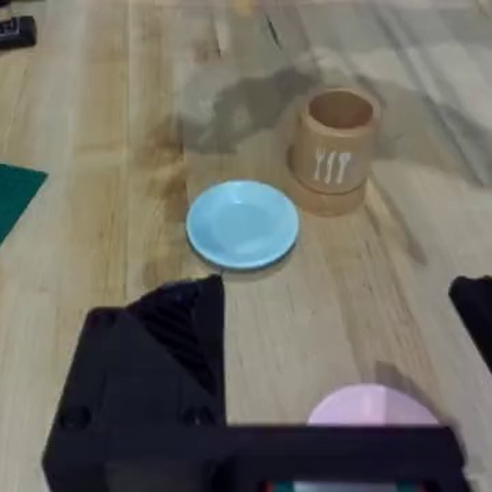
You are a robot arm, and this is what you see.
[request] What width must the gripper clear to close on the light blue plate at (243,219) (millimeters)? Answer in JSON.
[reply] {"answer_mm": 79}
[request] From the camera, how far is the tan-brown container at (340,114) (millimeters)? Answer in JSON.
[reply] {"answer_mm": 373}
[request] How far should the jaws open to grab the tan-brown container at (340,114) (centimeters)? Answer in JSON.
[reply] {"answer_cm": 5.5}
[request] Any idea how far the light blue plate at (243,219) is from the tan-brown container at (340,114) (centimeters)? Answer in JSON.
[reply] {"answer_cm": 10.8}
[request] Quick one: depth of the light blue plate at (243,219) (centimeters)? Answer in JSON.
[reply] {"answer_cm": 36.3}
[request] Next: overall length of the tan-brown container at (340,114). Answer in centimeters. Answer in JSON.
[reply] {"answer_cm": 7.7}
